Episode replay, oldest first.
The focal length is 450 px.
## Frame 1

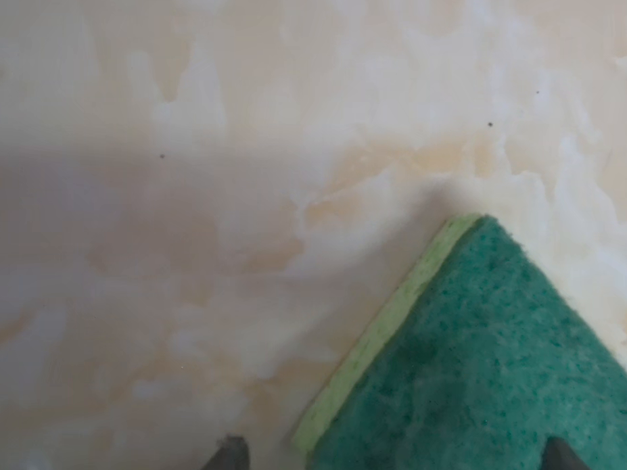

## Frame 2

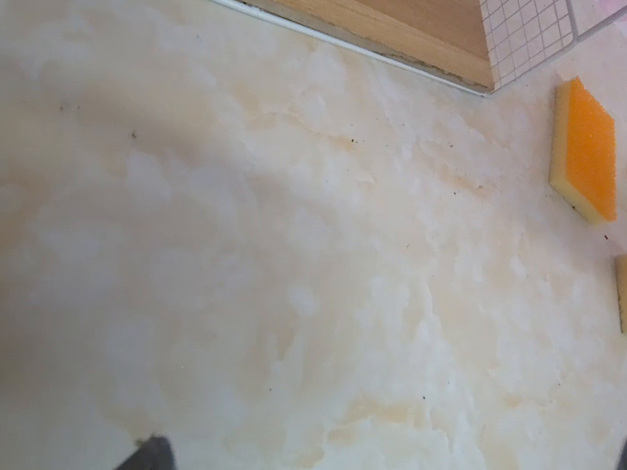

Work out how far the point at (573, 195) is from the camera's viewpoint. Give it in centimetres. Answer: 35.2
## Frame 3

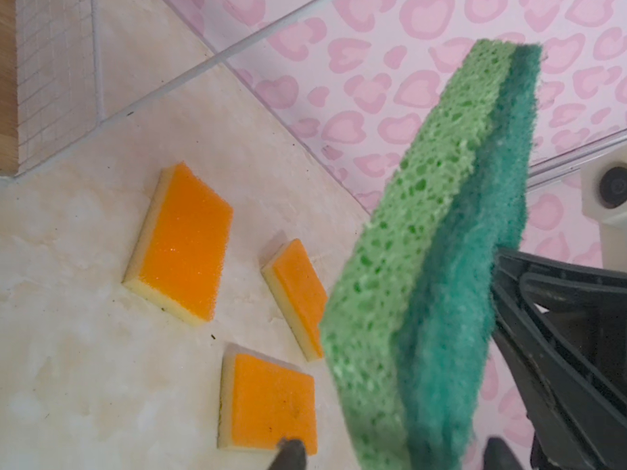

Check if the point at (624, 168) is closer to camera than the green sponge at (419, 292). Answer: No
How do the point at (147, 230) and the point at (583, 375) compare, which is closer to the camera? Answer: point at (583, 375)
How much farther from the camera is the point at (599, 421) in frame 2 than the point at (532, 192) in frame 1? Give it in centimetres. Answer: 18.4
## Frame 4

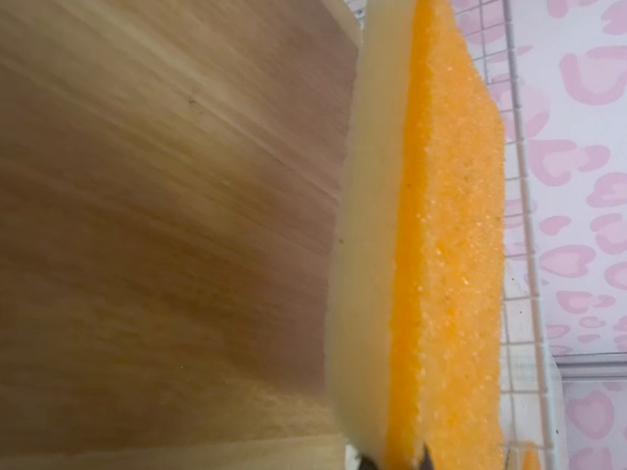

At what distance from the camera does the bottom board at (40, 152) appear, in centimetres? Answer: 9.2
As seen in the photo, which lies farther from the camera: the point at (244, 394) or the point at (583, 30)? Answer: point at (583, 30)
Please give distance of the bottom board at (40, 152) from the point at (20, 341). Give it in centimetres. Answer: 3.1
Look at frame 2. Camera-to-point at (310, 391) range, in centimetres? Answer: 21.0
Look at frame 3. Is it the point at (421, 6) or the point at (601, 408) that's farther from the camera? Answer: point at (421, 6)
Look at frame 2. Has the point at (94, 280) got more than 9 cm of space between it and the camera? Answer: Yes
